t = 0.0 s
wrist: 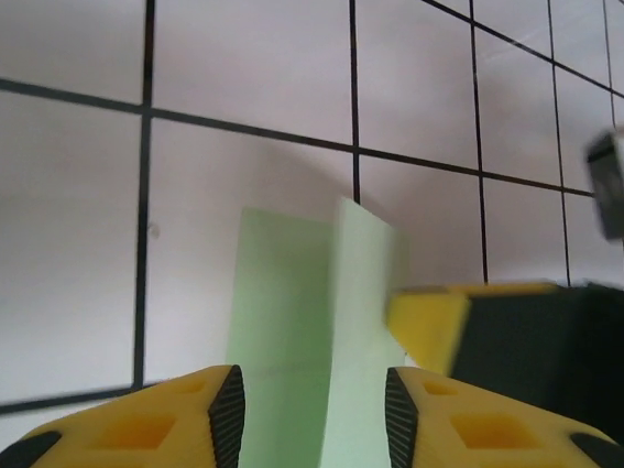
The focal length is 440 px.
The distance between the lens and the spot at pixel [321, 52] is 8.2 inches.
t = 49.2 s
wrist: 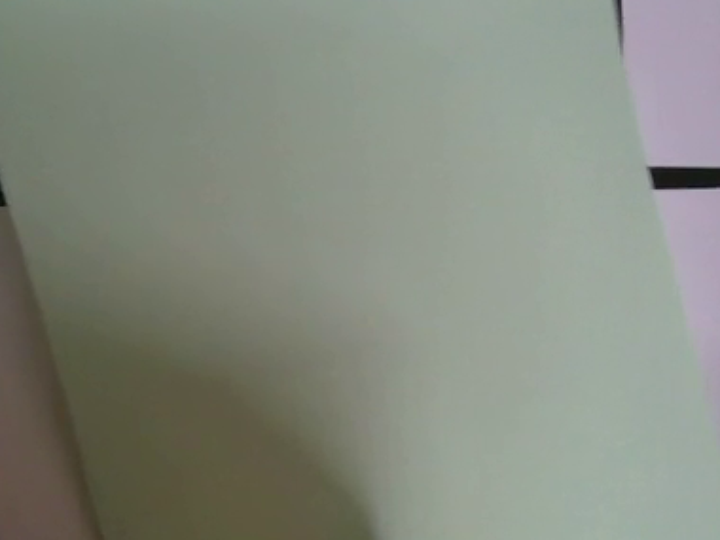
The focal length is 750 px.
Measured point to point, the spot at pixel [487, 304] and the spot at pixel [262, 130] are 1.6 inches apart.
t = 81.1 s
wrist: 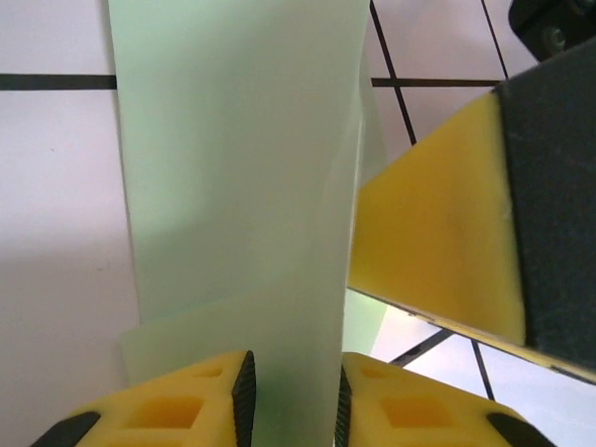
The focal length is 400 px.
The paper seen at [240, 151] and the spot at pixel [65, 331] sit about 2.5 inches from each other.
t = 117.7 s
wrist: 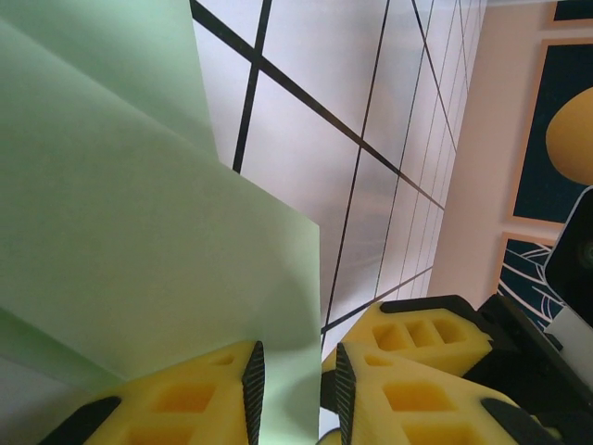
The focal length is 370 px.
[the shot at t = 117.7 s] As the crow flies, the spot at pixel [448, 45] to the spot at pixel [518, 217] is 16.1 inches.
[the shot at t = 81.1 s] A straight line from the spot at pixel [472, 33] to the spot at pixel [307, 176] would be 6.0 inches long.
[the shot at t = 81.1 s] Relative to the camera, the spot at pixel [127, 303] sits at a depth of 3.6 inches.
